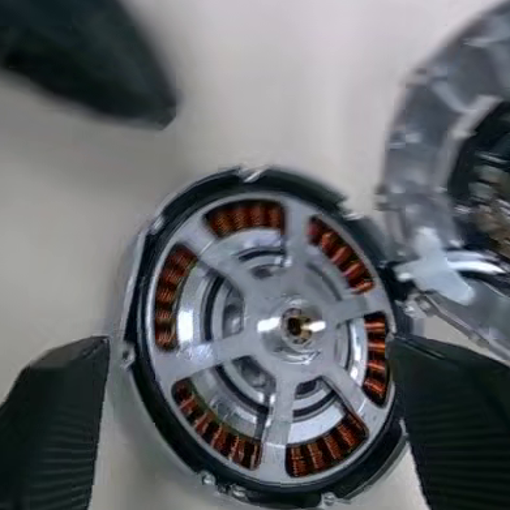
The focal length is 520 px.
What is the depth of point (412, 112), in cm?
13.3
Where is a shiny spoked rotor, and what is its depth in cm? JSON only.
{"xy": [265, 322], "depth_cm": 14.6}
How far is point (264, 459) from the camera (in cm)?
13.8
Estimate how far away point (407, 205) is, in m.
0.14
